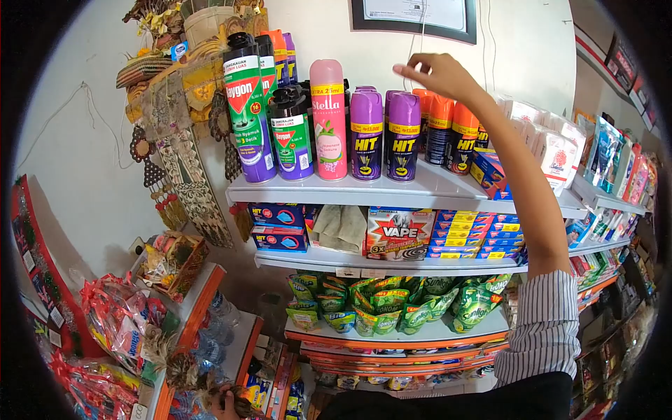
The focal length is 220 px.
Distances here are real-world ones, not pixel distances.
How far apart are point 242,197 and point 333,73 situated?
27.9 centimetres

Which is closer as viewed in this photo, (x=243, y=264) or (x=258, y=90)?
(x=258, y=90)

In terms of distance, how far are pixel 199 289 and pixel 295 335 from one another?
0.40m

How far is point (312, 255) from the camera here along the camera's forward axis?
0.50m

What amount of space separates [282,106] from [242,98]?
73mm

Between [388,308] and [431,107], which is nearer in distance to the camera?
[431,107]

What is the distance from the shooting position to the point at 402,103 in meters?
0.29

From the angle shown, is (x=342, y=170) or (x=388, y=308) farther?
(x=388, y=308)

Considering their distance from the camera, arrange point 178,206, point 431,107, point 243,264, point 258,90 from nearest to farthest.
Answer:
point 258,90 < point 431,107 < point 178,206 < point 243,264

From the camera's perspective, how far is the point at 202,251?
0.50 meters

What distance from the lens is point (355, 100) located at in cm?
30.1

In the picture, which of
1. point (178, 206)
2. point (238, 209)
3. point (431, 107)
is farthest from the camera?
point (178, 206)

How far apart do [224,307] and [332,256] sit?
20.66 inches

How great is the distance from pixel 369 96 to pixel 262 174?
23.9 centimetres

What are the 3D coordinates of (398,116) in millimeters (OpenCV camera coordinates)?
(89, -155, 301)

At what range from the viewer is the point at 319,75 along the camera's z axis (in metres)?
0.28

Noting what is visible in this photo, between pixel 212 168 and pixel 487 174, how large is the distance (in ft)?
3.19

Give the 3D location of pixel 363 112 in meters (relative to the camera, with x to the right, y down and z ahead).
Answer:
(0.033, -0.160, 0.302)

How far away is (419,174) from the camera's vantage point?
1.279 feet

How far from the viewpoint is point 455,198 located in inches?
12.87

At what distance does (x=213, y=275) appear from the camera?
0.53 m

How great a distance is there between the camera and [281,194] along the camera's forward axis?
1.220 ft

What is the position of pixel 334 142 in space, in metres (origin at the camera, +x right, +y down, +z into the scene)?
(-0.011, -0.120, 0.334)
